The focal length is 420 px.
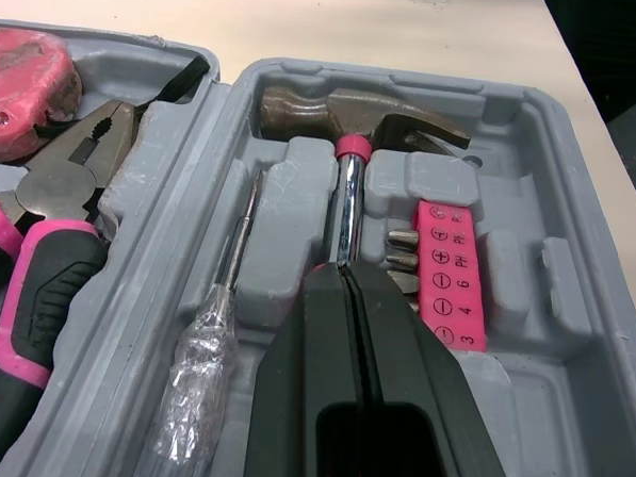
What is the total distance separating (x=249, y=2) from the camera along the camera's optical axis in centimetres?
21.0

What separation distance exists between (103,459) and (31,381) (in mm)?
25

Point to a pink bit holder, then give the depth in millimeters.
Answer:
[450, 274], 106 millimeters

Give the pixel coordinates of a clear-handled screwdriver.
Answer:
(210, 336)

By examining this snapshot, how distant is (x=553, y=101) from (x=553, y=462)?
0.115 meters

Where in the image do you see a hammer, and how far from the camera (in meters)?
(344, 113), 0.142 meters

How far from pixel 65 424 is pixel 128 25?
7.08 inches

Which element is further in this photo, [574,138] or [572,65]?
[572,65]

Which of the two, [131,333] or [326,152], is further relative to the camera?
[326,152]

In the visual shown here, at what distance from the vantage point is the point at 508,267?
0.109 meters

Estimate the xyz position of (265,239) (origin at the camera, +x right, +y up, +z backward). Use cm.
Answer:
(-1.4, 0.0, -11.1)

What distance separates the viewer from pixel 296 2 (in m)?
0.213

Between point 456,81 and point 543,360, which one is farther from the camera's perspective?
point 456,81

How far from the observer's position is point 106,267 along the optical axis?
102mm

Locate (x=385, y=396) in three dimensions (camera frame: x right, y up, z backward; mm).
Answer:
(9, -22, -58)

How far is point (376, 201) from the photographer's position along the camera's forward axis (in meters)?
0.121

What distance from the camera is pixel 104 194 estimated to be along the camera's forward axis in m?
0.117

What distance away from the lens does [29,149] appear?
14.1 cm

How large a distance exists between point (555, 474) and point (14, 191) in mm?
152

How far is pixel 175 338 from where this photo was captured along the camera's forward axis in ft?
0.317
